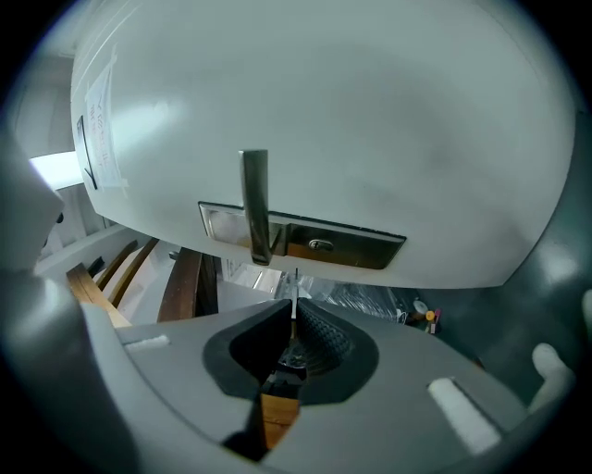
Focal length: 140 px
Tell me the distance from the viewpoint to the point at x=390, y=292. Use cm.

Roughly 80.6 cm.

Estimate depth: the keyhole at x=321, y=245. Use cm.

19.7 cm from the camera.

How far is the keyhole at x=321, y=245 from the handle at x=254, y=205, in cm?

Approximately 11.3 cm.

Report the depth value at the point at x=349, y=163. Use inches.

Around 5.3 in.

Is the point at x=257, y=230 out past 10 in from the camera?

No.

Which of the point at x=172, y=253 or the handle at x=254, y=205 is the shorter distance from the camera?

That's the handle at x=254, y=205.

